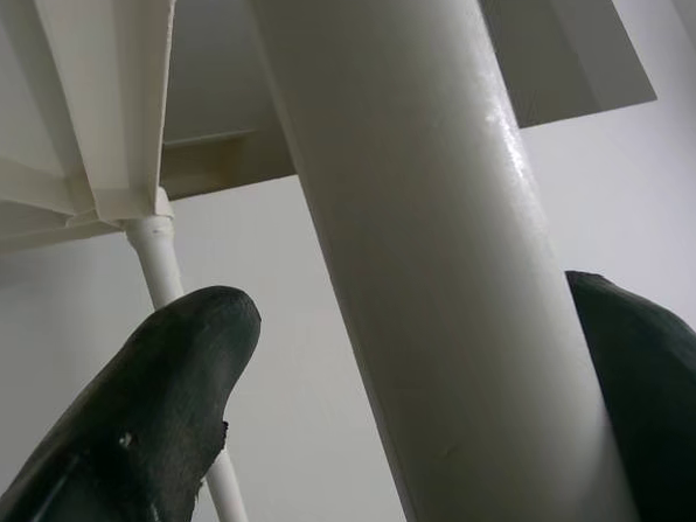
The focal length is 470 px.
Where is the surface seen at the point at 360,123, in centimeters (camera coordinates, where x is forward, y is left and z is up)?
(6.1, -0.2, 1.8)

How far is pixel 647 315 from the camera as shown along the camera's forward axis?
6.9 centimetres

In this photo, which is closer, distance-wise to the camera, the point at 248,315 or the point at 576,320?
the point at 576,320

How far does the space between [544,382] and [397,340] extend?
0.020 meters

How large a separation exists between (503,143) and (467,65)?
12 mm

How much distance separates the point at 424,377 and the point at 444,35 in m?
0.045

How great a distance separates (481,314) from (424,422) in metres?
0.016

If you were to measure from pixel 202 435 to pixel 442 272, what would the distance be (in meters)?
0.043

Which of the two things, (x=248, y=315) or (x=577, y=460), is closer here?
(x=577, y=460)

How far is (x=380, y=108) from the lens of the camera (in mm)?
61

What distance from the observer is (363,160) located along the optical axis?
0.062 meters

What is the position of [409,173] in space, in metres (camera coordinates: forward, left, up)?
(0.061, -0.008, 0.011)

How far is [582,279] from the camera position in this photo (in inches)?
3.07

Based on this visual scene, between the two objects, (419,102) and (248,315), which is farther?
(248,315)

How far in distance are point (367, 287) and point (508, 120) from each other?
31 mm

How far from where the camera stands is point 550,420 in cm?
6.0

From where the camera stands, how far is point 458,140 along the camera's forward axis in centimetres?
6.2

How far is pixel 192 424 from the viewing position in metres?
0.068

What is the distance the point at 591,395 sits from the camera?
64 millimetres

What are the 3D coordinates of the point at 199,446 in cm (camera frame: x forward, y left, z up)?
(7.0, 2.2, -2.8)

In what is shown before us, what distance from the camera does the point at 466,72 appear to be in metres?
0.063
